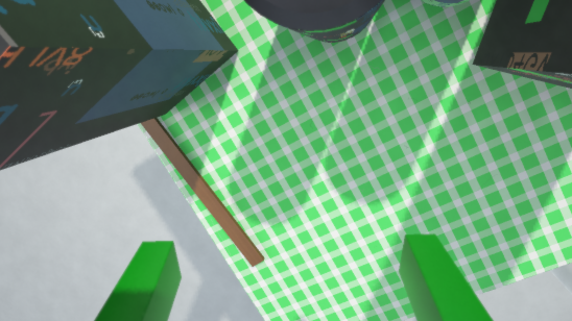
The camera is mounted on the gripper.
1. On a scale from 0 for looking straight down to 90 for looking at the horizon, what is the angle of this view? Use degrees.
19
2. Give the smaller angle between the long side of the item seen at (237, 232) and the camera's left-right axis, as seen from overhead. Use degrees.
54
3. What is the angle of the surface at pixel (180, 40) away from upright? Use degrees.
0
